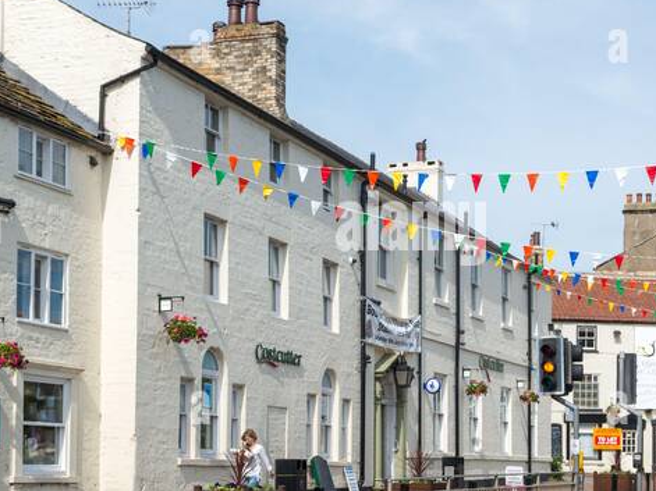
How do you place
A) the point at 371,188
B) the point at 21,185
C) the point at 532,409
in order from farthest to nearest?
the point at 532,409 > the point at 371,188 > the point at 21,185

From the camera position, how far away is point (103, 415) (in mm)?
25925

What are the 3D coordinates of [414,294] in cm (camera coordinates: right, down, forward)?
(232, 131, 3813)

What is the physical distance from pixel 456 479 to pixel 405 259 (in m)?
7.89

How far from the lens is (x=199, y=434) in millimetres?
28006

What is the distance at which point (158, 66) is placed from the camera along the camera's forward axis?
2662 centimetres

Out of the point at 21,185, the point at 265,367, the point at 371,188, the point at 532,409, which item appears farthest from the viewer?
the point at 532,409

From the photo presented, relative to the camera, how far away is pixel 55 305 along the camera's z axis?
2514 centimetres

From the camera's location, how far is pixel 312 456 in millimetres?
31995

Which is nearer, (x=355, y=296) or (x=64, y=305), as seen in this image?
(x=64, y=305)

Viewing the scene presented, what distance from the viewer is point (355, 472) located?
3414 cm

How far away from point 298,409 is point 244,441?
9.04 meters

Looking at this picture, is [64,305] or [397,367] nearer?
[64,305]

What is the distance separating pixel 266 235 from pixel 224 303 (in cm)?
251

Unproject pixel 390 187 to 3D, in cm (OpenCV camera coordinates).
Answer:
(164, -152, 3720)

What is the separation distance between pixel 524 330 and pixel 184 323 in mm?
23507

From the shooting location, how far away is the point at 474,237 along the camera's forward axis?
42.0 metres

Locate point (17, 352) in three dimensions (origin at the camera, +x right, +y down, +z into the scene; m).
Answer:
(-4.79, 1.66, 22.34)

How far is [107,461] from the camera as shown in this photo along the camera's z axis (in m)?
25.8

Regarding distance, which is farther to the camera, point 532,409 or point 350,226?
point 532,409

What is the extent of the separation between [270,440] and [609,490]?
38.3ft

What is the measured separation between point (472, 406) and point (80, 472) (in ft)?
62.5

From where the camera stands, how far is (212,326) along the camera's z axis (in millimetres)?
28362
